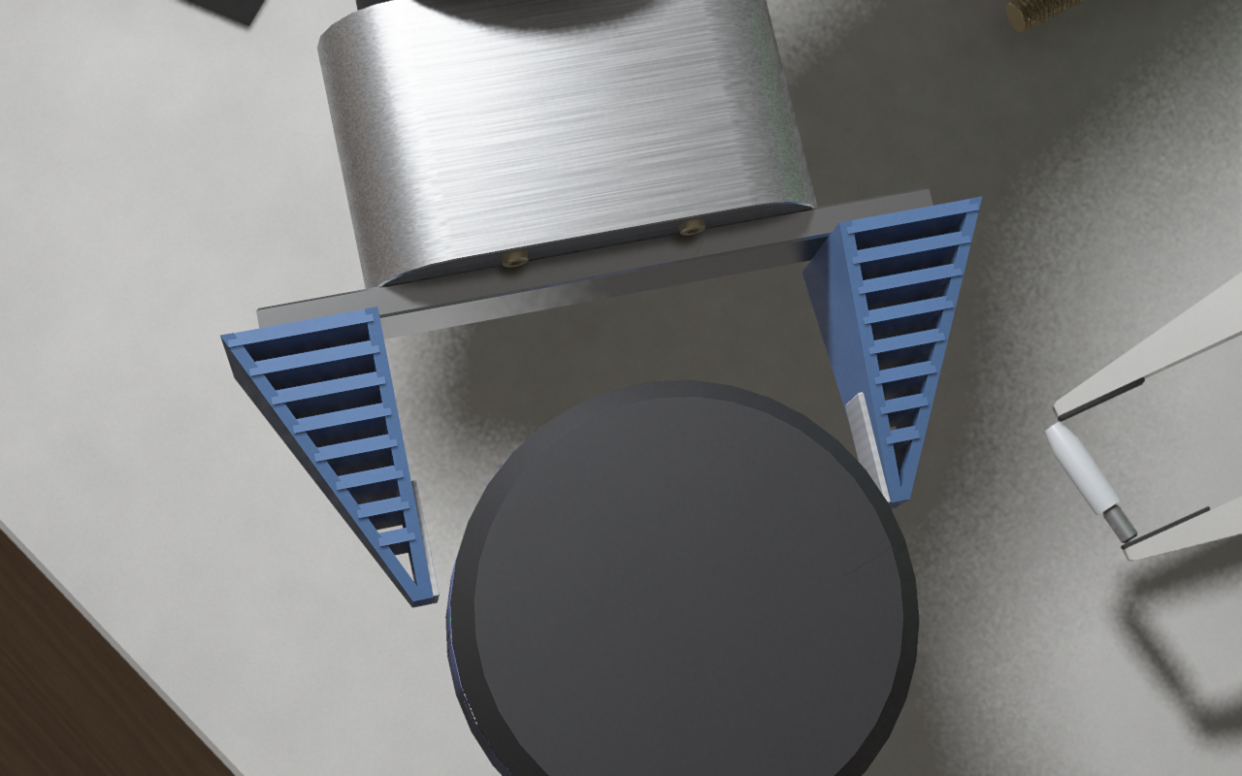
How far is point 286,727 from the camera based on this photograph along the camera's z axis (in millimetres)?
639

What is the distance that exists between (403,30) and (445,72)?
0.01 meters

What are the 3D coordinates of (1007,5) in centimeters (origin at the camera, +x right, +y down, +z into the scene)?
(13.8, -13.7, 70.8)

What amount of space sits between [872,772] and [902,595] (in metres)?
0.29

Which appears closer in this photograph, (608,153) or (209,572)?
(608,153)

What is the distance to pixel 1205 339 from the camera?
0.57 meters

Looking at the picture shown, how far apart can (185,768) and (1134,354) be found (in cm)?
95.6

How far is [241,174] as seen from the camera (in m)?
0.70

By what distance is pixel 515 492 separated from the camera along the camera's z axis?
35.2 centimetres

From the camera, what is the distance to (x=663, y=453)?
357 mm

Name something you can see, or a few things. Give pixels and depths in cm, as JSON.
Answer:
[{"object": "plug", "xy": [1089, 479], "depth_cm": 57.0}]

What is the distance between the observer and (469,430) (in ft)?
2.21

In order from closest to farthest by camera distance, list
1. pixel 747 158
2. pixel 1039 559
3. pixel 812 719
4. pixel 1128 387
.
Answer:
pixel 812 719
pixel 747 158
pixel 1128 387
pixel 1039 559

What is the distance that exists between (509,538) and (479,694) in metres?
0.03

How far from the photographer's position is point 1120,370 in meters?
0.57

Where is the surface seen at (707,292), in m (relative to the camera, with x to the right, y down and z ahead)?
(0.030, -0.033, 0.689)

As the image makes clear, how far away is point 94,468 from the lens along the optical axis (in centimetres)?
66.9

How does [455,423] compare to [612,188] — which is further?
[455,423]
